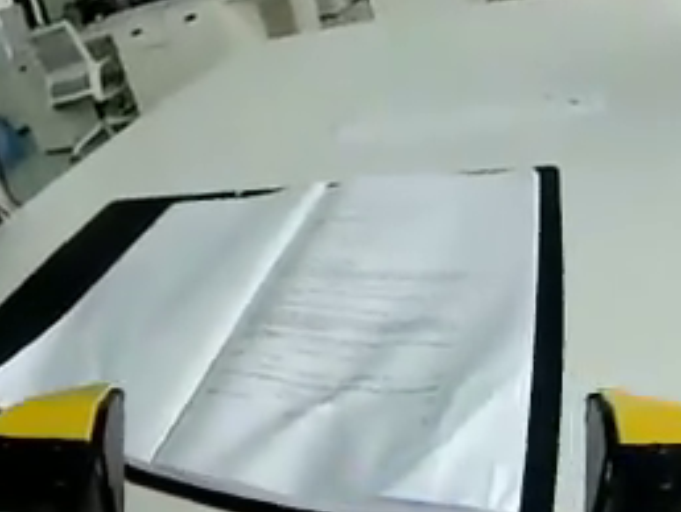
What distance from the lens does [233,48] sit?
2.632m

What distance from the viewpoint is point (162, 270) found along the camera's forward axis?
0.456m

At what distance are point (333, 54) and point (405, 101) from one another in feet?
1.164

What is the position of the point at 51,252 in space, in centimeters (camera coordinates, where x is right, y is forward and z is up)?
(-31.6, 55.5, -0.6)

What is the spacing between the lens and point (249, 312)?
1.213 ft

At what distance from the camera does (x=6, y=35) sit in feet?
9.963

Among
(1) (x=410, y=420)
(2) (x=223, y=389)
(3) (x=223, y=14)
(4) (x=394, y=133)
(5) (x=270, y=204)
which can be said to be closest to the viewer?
(1) (x=410, y=420)

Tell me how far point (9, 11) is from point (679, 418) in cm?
413.9

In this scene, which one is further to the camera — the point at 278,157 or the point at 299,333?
the point at 278,157

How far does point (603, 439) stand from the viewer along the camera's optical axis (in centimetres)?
8.0

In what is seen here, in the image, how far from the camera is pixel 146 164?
2.300 ft

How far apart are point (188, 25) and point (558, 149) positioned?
2.515 metres

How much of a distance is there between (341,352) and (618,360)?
153 mm

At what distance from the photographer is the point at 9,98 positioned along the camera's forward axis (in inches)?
128.08

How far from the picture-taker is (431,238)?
0.388 metres

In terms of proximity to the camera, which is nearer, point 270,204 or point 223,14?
point 270,204

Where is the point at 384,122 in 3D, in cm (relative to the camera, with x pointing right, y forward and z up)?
(4.9, 61.4, 14.9)

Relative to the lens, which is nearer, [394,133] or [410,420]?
[410,420]

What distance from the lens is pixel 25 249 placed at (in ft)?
1.894

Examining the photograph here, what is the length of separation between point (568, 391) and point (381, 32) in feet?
2.889

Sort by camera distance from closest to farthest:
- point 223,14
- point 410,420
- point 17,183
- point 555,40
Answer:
1. point 410,420
2. point 555,40
3. point 223,14
4. point 17,183

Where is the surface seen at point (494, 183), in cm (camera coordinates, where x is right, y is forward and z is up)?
(12.3, 43.0, 5.6)
